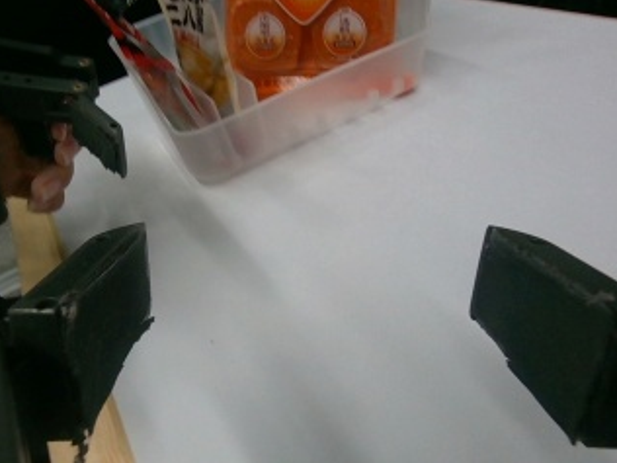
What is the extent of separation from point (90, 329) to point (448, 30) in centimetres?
48.6

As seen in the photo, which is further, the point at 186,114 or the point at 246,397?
the point at 186,114

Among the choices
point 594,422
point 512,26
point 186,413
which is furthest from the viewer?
point 512,26

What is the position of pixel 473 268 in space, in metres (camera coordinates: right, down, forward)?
(0.085, 0.019, 0.231)

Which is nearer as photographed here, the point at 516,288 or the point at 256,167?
the point at 516,288

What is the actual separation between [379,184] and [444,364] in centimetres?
13.3

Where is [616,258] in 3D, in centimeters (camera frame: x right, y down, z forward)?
(15.1, 1.3, 22.3)

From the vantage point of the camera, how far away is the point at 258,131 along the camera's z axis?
1.000ft

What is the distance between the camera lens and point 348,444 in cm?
17.5

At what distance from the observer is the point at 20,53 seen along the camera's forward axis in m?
0.200

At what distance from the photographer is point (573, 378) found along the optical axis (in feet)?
0.221

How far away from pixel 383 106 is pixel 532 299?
309mm

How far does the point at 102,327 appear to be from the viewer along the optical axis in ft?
0.208

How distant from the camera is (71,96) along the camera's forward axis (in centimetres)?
19.1

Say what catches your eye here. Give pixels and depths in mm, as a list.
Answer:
- tub (286,122): 313 mm

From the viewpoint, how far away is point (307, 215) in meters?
0.279

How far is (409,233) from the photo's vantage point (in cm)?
25.5

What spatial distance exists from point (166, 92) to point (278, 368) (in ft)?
0.660
